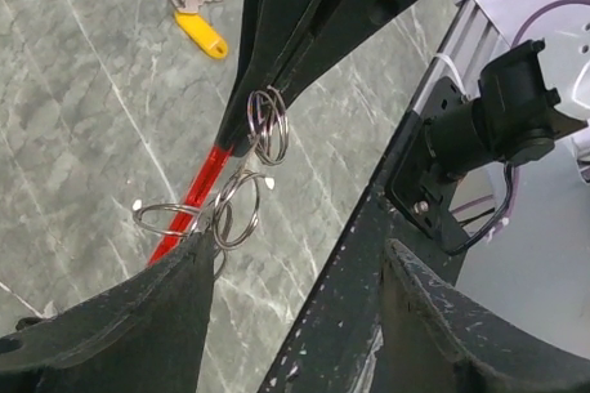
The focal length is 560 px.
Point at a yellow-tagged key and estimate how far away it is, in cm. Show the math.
Location: (200, 30)
Edges: (182, 13), (224, 56)
Span in pixels = √((224 - 182)² + (56 - 13)²) = 60 px
Actual span ≈ 4.4 cm
Depth = focal length × actual span / span in pixels = 560 × 4.4 / 60 = 41.1 cm
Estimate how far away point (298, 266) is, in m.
0.407
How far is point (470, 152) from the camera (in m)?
0.515
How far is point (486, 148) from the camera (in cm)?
50.4
